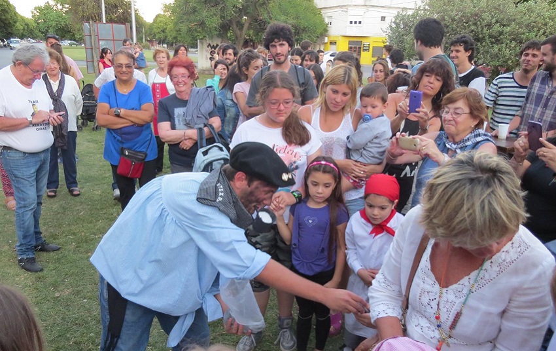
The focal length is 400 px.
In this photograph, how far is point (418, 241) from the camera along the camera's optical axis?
191cm

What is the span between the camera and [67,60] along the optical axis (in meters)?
8.45

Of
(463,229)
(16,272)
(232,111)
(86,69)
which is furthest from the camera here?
(86,69)

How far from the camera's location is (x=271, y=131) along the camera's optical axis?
3.43 meters

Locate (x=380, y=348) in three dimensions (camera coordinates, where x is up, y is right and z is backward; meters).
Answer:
(-0.59, 0.35, -1.37)

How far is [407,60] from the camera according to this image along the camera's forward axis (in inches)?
607

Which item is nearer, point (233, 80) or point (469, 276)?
point (469, 276)

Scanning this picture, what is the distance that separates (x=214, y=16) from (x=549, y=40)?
34.2 m

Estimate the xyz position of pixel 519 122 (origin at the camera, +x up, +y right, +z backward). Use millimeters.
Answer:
(639, 2934, -4895)

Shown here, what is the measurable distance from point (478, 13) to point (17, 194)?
1327cm

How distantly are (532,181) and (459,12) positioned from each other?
11.9 m

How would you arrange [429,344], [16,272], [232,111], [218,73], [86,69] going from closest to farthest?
[429,344], [16,272], [232,111], [218,73], [86,69]

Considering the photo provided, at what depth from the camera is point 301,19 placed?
4178 centimetres

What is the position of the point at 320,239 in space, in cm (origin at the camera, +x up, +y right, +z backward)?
(-48, 32, -307)

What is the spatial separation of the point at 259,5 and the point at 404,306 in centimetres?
3848

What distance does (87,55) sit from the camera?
62.8 feet

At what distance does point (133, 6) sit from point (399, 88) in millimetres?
19955

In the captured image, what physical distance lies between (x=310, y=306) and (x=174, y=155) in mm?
2369

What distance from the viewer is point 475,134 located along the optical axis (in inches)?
115

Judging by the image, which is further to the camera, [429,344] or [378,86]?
[378,86]

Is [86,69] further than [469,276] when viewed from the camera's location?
Yes

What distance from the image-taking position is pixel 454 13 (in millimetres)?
12734

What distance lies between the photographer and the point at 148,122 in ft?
16.2
